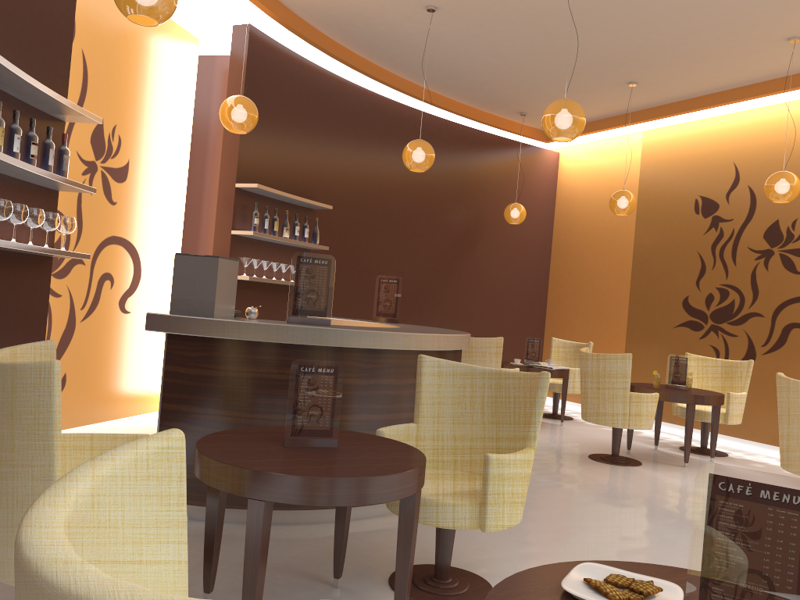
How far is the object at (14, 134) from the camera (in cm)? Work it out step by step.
Edge pixels: (15, 109), (12, 156)
Real size: about 25.6 cm
Apparent size = sqrt((15 - 12)^2 + (156 - 109)^2) = 47 px
Focal length: about 690 px
Depth = focal length * real size / apparent size = 690 * 25.6 / 47 = 375.8 cm
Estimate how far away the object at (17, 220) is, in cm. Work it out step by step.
Edge pixels: (21, 203), (14, 242)
Real size: about 21.5 cm
Apparent size = sqrt((21 - 14)^2 + (242 - 203)^2) = 40 px
Depth = focal length * real size / apparent size = 690 * 21.5 / 40 = 370.9 cm
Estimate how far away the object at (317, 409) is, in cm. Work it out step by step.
Edge pixels: (318, 361), (310, 447)
Real size: about 33.2 cm
Apparent size = sqrt((318 - 310)^2 + (447 - 361)^2) = 86 px
Depth = focal length * real size / apparent size = 690 * 33.2 / 86 = 266.4 cm
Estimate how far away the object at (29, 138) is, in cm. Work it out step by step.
Edge pixels: (33, 117), (28, 163)
Real size: about 26.2 cm
Apparent size = sqrt((33 - 28)^2 + (163 - 117)^2) = 46 px
Depth = focal length * real size / apparent size = 690 * 26.2 / 46 = 393.0 cm
